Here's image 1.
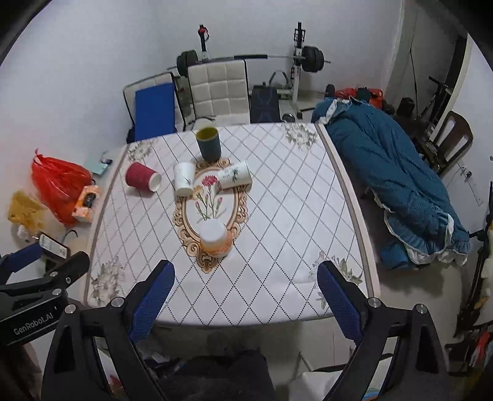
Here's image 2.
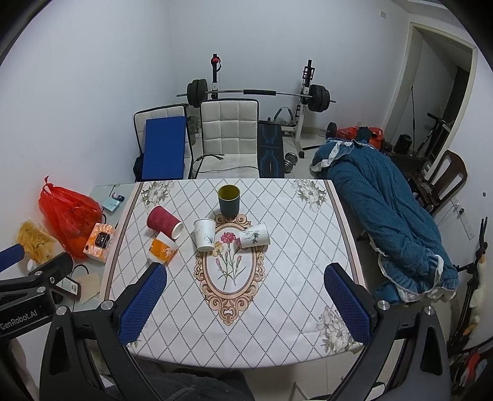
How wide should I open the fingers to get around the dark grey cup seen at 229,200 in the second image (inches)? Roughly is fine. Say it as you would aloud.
Three inches.

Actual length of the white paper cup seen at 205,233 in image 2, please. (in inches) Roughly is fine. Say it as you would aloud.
Four inches.

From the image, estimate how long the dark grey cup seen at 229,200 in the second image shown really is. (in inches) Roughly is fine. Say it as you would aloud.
Five inches.

